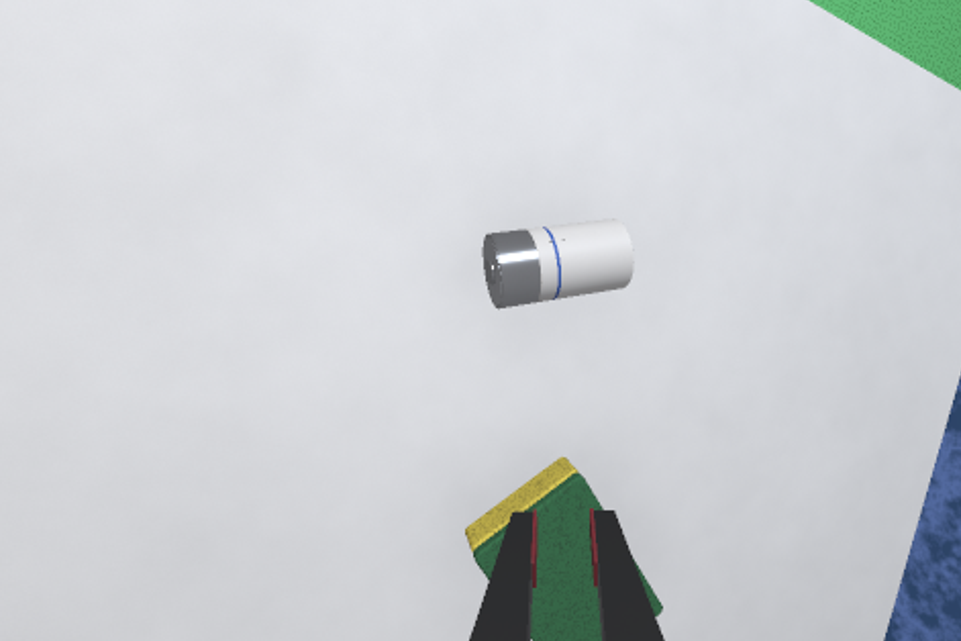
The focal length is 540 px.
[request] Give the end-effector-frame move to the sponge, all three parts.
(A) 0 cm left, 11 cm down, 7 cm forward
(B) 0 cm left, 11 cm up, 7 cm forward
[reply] A
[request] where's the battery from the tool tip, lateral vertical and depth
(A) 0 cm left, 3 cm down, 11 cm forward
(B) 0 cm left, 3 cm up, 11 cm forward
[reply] B
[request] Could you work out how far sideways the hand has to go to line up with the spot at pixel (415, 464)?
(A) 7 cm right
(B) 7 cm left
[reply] B
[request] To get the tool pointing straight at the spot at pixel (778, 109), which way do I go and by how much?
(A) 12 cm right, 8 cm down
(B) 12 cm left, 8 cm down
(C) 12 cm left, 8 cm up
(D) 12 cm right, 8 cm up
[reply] D
